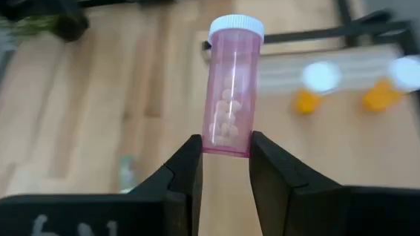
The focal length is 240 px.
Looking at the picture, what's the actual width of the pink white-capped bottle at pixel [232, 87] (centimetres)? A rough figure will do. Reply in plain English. About 2 cm across.
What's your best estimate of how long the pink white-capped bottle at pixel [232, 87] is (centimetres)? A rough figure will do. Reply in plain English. Maybe 6 cm.
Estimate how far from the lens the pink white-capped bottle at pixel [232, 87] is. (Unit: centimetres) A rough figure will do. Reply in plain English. Depth: 11 cm.
